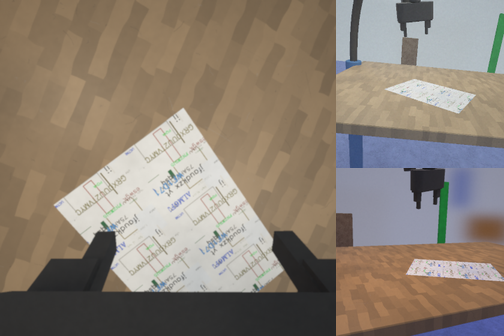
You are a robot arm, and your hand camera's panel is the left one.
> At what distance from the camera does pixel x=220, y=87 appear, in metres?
0.324 metres.
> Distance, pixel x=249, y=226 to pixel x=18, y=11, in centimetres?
40.4 centimetres.
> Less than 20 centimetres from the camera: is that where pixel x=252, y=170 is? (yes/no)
No.
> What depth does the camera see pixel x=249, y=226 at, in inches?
14.1 inches.
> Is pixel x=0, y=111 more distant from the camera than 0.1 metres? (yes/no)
Yes.
